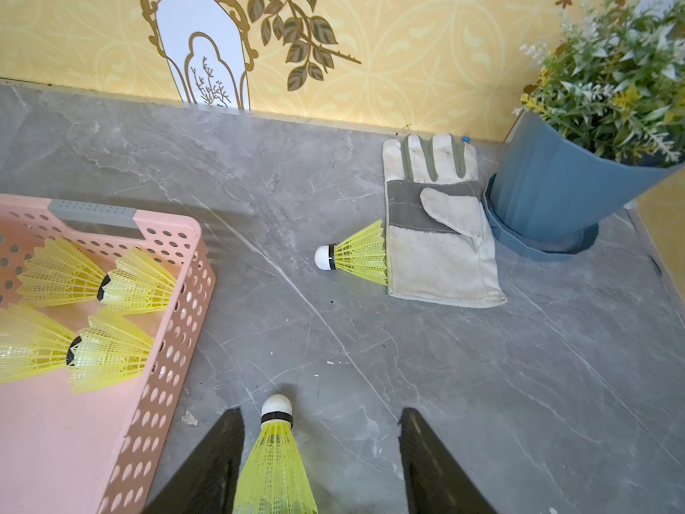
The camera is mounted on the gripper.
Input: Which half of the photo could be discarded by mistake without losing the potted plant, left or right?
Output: Left
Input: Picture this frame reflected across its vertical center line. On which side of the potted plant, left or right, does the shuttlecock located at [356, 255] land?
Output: Right
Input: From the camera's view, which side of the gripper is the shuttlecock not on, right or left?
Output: Left
